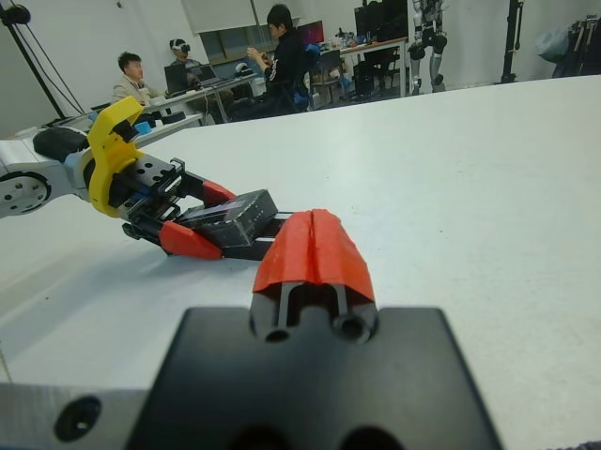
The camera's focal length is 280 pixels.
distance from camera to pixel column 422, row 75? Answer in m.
Pixel column 422, row 75 sits 2.386 m from the camera.
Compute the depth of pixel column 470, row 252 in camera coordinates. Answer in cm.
Measured from the camera, pixel column 470, row 252 is 19.8 cm away.
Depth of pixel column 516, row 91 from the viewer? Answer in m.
The distance from the camera to pixel column 516, row 91 is 0.461 m.
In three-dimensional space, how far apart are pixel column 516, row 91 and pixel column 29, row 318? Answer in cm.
The distance of pixel column 516, row 91 from pixel column 29, row 318 is about 71.1 cm.
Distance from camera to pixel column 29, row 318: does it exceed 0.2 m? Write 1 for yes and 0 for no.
1
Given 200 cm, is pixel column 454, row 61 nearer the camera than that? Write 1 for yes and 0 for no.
0
